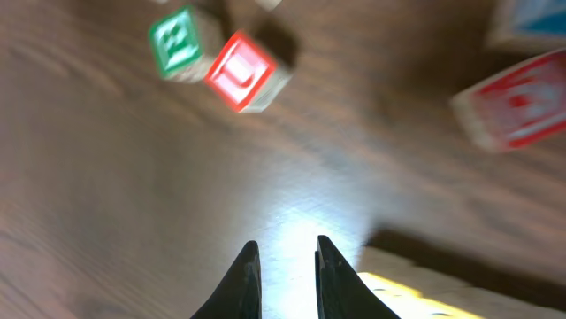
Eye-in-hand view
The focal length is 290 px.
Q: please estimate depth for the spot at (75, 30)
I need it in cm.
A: 22.7 centimetres
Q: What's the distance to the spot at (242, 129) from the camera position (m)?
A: 0.190 metres
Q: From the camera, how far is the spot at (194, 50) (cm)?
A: 15.9 centimetres
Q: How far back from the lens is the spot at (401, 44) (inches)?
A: 6.0 inches
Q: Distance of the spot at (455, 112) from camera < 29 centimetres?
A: yes
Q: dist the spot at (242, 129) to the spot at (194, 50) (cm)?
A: 5.6 centimetres
